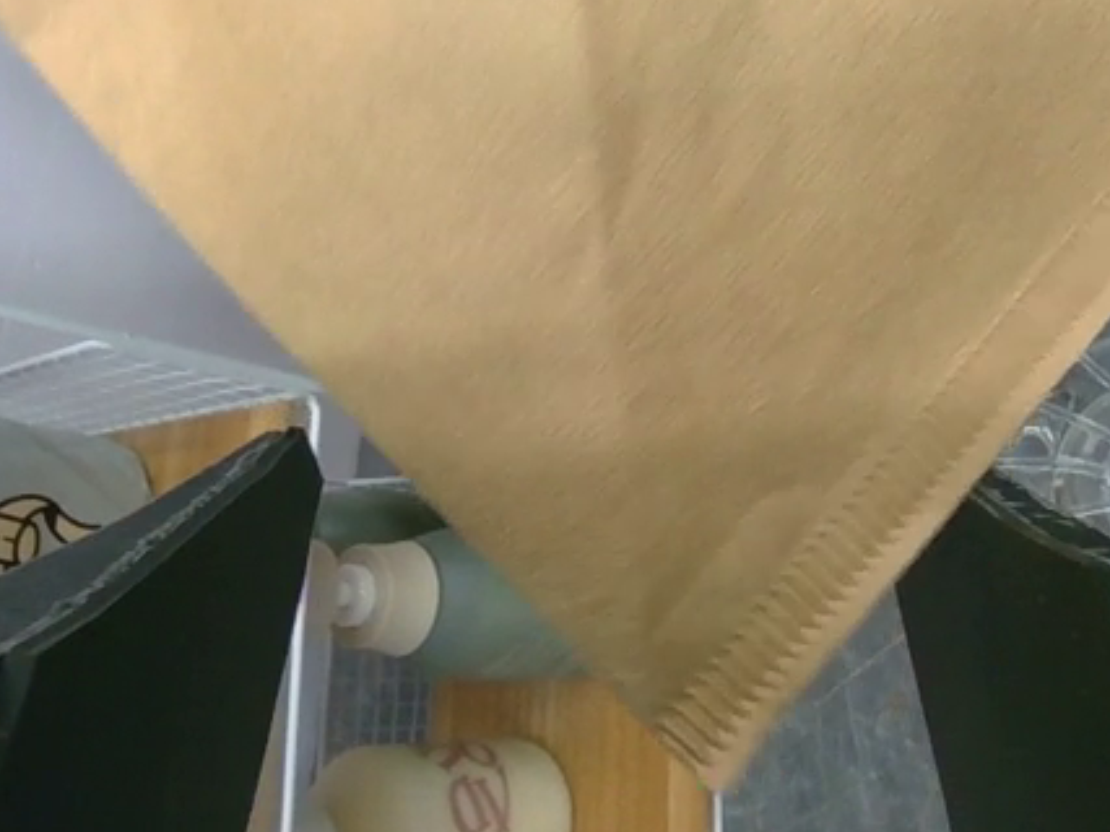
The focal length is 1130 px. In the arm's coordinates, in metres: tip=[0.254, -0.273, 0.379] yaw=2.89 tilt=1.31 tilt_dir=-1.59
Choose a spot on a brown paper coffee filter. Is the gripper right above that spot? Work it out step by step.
Brown paper coffee filter: pixel (679, 45)
Where the gripper would land: (597, 455)
Offset right in the image ~ 0.038 m
Offset up in the image ~ 0.033 m
Image right, in the arm's axes = (cos(yaw), sin(yaw)) = (cos(2.89), sin(2.89)) = (-0.969, 0.249)
Image up, in the arm's axes = (-sin(yaw), cos(yaw)) = (-0.249, -0.969)
Move = offset right * image right + offset up * image up = 0.038 * (-0.969, 0.249) + 0.033 * (-0.249, -0.969) = (-0.045, -0.023) m
Target = tip + move = (0.254, -0.273) + (-0.045, -0.023) = (0.209, -0.296) m
Length of the move = sqrt((-0.045)**2 + (-0.023)**2) = 0.051 m
Lined up (within 0.02 m)? 0.051 >= 0.02, so no
